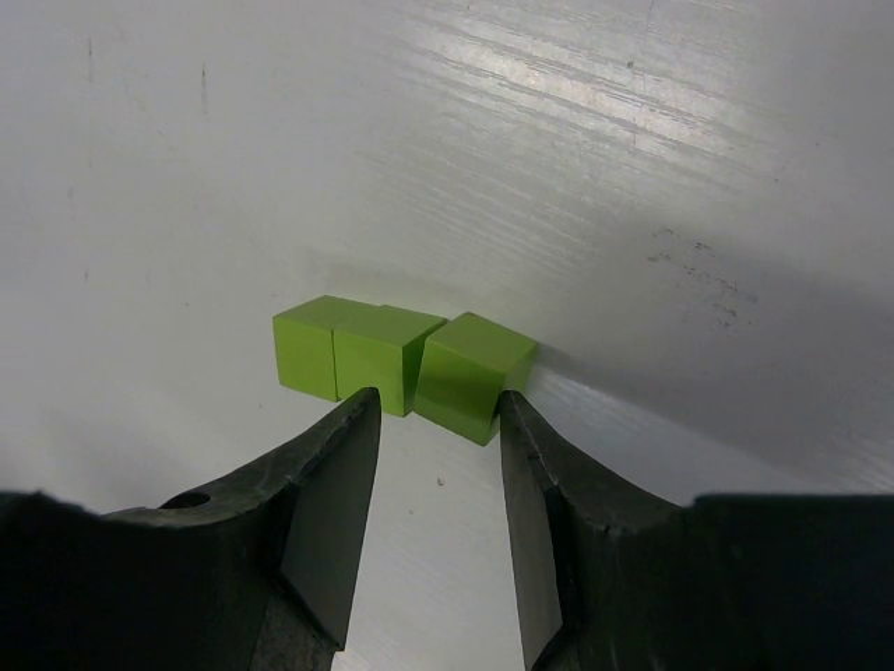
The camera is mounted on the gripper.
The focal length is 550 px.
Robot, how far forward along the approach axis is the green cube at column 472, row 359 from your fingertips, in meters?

0.006 m

